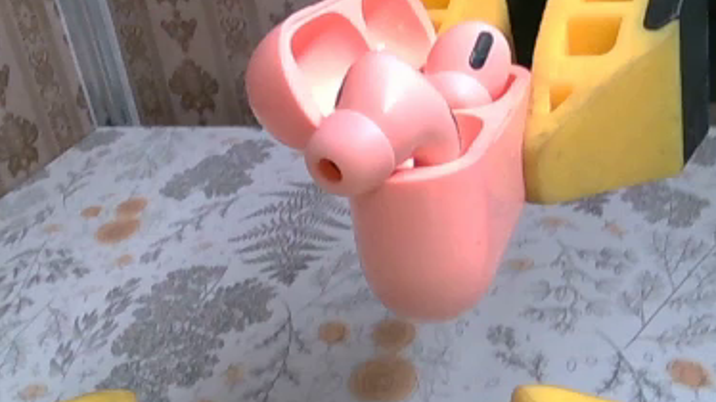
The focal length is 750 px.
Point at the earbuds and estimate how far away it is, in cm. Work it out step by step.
Position in the image: (366, 127)
Opposite edges: (307, 144), (441, 95)
Apparent size = sqrt((441 - 307)**2 + (144 - 95)**2) = 143 px
Real size ~ 2.0 cm
Depth = focal length * real size / apparent size = 750 * 2.0 / 143 = 10.5 cm
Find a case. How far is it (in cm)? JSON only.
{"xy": [437, 234], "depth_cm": 10.7}
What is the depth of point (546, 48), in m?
0.145
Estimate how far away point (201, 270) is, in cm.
56.4
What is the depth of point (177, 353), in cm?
47.9
